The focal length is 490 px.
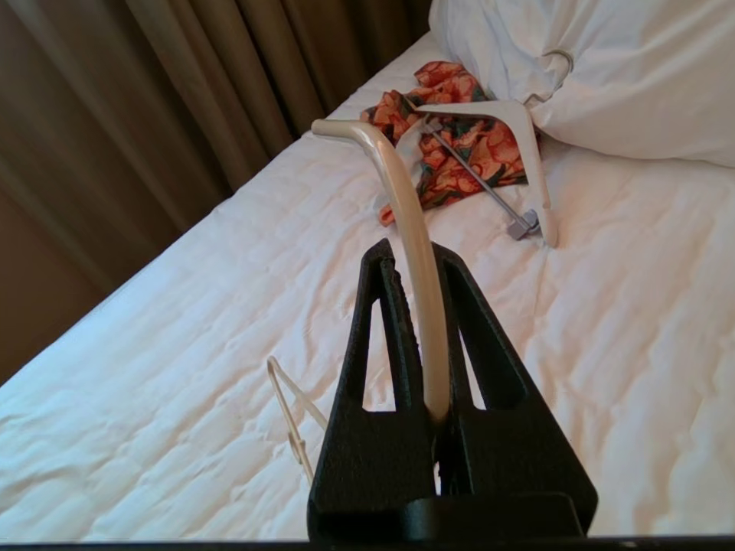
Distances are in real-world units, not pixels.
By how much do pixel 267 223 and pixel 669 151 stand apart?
2.269 feet

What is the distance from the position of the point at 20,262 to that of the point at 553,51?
150.6 cm

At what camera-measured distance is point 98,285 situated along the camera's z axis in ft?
5.27

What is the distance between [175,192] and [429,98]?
104.1 cm

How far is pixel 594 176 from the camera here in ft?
2.55

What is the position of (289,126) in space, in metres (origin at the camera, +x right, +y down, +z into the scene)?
(-0.281, -0.537, 1.784)

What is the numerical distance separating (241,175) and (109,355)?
99.6cm

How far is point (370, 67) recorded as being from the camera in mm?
1923

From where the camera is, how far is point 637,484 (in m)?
0.47

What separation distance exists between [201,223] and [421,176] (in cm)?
47.4

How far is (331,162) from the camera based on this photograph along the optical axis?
103.3 cm

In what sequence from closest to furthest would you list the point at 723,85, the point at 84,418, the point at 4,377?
the point at 723,85, the point at 84,418, the point at 4,377

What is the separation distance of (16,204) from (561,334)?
1484 millimetres

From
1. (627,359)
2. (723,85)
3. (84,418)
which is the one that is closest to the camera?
(627,359)

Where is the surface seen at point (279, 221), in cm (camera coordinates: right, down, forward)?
(-16.8, -10.3, 95.0)

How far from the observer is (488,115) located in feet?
2.79

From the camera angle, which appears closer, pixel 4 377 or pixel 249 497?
pixel 249 497

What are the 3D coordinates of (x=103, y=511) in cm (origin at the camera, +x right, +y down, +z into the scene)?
(-33.4, 29.9, 62.4)

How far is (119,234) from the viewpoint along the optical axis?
1619mm

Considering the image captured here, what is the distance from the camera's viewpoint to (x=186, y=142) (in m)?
1.65

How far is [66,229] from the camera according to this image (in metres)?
1.50

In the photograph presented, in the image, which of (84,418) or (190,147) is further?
(190,147)

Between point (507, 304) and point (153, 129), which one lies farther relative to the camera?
point (153, 129)
